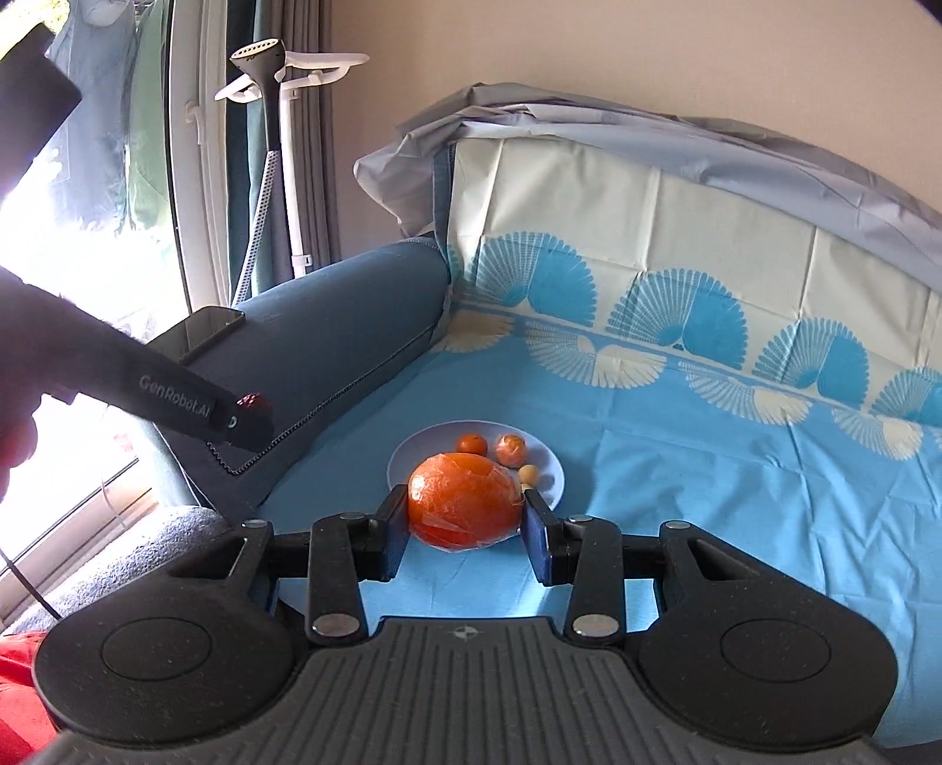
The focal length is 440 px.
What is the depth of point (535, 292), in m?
0.78
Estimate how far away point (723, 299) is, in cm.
66.3
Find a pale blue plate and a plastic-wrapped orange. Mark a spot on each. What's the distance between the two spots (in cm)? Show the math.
Pale blue plate: at (436, 439), depth ≈ 52.3 cm
Plastic-wrapped orange: at (465, 503), depth ≈ 12.1 cm
Difference across the image ≈ 4.4 cm
Depth difference = 52.3 - 12.1 = 40.2 cm
Distance = √(difference across the image² + depth difference²) = √(4.4² + 40.2²) = 40.4 cm
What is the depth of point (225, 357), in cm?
42.5
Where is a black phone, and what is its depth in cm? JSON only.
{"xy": [204, 328], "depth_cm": 43.9}
